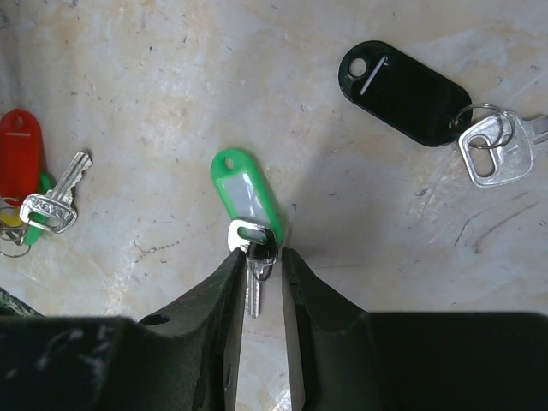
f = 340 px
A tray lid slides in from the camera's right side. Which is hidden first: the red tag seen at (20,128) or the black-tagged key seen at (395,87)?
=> The black-tagged key.
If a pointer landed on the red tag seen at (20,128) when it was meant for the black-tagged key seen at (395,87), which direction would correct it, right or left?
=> Right.
